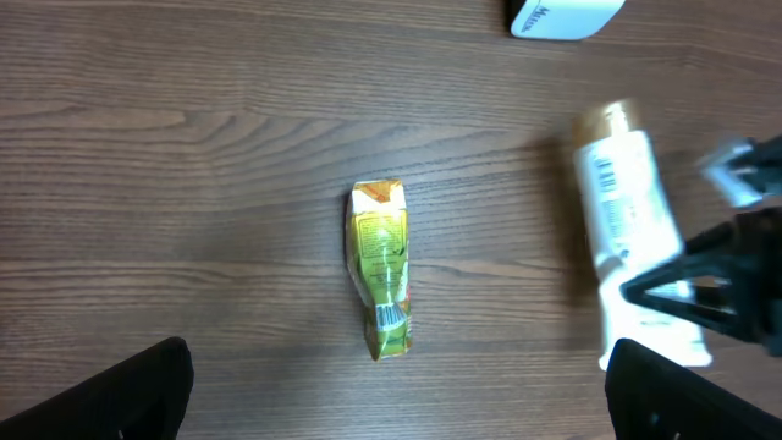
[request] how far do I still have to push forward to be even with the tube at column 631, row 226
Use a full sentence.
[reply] Only counting the approach direction, the tube at column 631, row 226 is forward of the fingertip plane by 7.6 in.
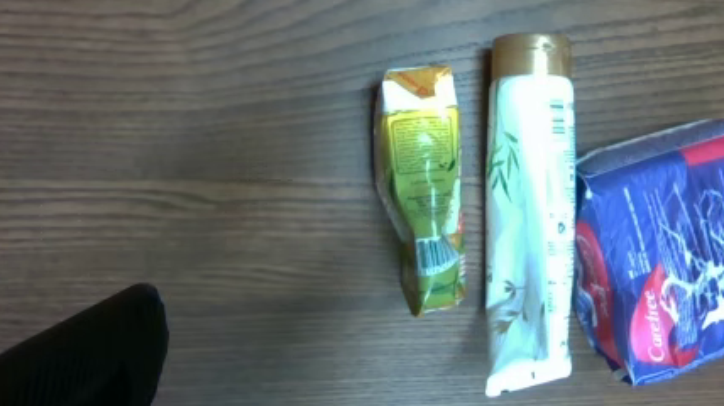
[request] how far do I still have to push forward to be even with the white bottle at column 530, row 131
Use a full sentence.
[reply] Only counting the approach direction, the white bottle at column 530, row 131 is forward of the fingertip plane by 8.0 in.
